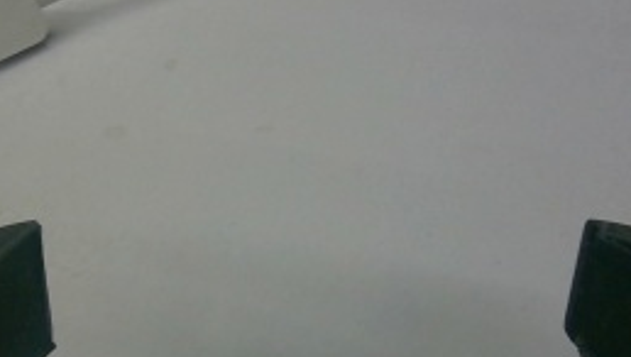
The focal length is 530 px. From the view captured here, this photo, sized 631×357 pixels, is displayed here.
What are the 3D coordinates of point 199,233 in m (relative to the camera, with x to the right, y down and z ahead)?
(-0.039, 0.018, 0.173)

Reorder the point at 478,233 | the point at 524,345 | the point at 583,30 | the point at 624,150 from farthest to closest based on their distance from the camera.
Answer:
1. the point at 583,30
2. the point at 624,150
3. the point at 478,233
4. the point at 524,345

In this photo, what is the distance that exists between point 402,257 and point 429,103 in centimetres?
7.1

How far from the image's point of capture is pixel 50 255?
16.6 cm

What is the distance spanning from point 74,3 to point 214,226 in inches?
6.34

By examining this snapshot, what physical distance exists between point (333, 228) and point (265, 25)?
115 millimetres

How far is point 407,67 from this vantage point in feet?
0.739

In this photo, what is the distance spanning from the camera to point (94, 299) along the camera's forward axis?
6.16 inches

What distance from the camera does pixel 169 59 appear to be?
23.0cm

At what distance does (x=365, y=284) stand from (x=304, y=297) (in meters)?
0.019

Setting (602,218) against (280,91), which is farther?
(280,91)

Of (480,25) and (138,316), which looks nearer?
(138,316)

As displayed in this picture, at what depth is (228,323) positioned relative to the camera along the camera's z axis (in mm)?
153

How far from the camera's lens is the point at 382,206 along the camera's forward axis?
0.180m

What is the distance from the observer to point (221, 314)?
15.4cm

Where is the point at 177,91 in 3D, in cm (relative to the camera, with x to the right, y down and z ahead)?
(-5.8, -3.6, 21.7)

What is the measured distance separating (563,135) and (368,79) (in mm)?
74

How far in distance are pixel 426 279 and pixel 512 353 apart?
30 mm

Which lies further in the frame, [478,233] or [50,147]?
[50,147]

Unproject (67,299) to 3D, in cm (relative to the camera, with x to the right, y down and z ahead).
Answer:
(-7.8, 3.8, 15.6)

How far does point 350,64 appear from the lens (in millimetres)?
227

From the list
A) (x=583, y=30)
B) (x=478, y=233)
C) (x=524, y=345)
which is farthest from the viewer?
(x=583, y=30)

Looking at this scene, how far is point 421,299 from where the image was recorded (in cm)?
15.9
